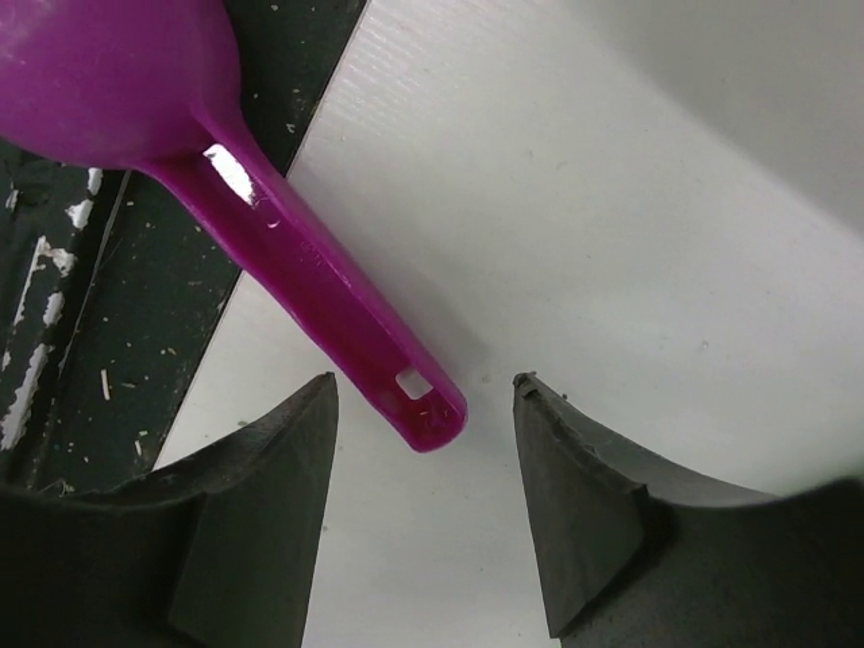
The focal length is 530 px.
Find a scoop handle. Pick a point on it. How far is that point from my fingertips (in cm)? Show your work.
Where the fingertips would meet: pixel (425, 385), depth ~ 14.9 cm
Scoop handle: pixel (272, 232), depth ~ 14.6 cm
Forward = object depth - fingertip depth = 14.6 - 14.9 = -0.3 cm
Right of the fingertips ~ -4.3 cm
Down from the fingertips ~ -4.3 cm
Straight-line distance = sqrt(forward**2 + right**2 + down**2) = sqrt((-0.3)**2 + (-4.3)**2 + (-4.3)**2) = 6.1 cm
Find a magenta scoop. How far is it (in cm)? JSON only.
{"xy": [115, 84], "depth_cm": 10.7}
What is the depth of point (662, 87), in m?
0.147
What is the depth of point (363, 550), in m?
0.218
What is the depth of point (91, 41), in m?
0.101
